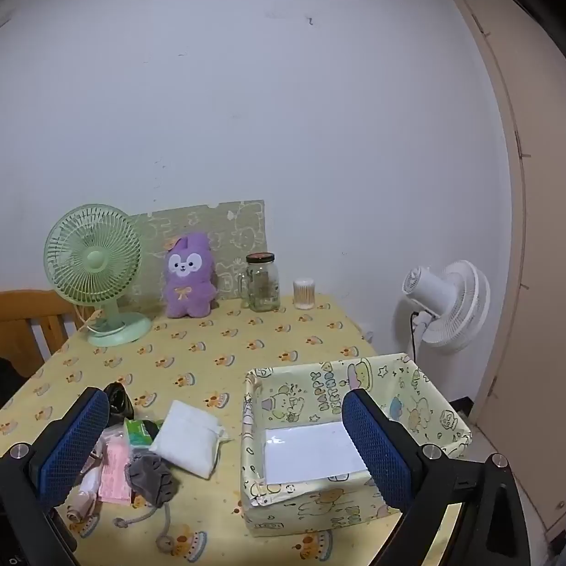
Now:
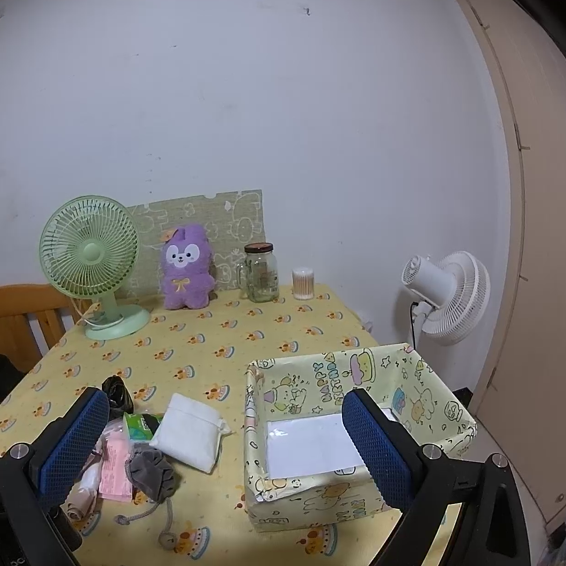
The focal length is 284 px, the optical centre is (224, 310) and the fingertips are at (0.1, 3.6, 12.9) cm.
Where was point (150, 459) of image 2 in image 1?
[149, 463]
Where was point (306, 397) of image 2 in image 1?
[304, 405]
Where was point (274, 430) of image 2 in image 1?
[272, 438]
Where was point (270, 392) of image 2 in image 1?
[268, 400]
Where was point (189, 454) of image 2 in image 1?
[188, 459]
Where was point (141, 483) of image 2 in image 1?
[140, 487]
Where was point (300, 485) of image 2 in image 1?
[294, 490]
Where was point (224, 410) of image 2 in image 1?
[223, 417]
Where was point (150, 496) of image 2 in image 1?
[149, 500]
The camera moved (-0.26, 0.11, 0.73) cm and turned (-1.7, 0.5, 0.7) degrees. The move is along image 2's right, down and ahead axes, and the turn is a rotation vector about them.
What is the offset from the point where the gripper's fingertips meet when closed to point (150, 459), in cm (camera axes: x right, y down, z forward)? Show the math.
Match in image 1: (149, 463)
Lens distortion: too large to triangulate
Estimated depth ≈ 24.5 cm
Right of the camera ≈ -7.3 cm
Down from the camera ≈ 14.7 cm
From the fingertips = (right, down, depth) - fingertips = (-7.3, 14.7, 24.5) - (0.1, 3.6, 12.9) = (-7.4, 11.1, 11.6) cm
If I closed now, would that point be between the fingertips? no
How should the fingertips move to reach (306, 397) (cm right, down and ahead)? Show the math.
Match in image 1: (304, 405)
Lens distortion: small
Without the rotation = (304, 405) rotated by (1.7, -0.5, -0.7) degrees = (302, 395)
Disparity in x = 302 - 306 = -4 px, too small to triangulate
Estimated depth ≈ 31.5 cm
Right of the camera ≈ 9.7 cm
Down from the camera ≈ 10.3 cm
From the fingertips = (right, down, depth) - fingertips = (9.7, 10.3, 31.5) - (0.1, 3.6, 12.9) = (9.6, 6.7, 18.6) cm
If I closed now, would that point be between the fingertips? no
